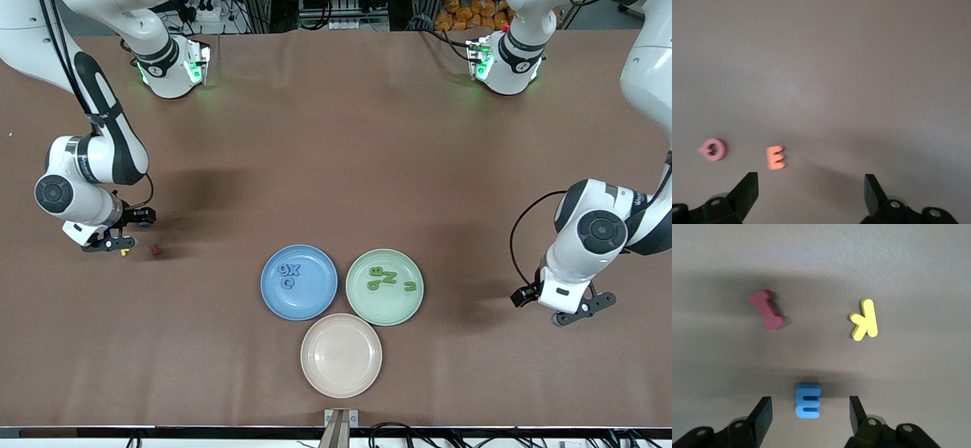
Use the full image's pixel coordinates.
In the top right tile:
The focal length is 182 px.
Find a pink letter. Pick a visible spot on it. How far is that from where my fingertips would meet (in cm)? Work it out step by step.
Where the fingertips would meet: at (811, 182), depth ≈ 16.4 cm
Pink letter: at (713, 149), depth ≈ 26.9 cm
Forward = object depth - fingertip depth = 26.9 - 16.4 = 10.5 cm
Right of the fingertips ≈ -15.4 cm
Down from the fingertips ≈ -0.9 cm
Straight-line distance = √(forward² + right² + down²) = √(10.5² + (-15.4)² + (-0.9)²) = 18.7 cm
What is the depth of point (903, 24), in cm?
24.9
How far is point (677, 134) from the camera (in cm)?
27.6
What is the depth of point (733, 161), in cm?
26.6
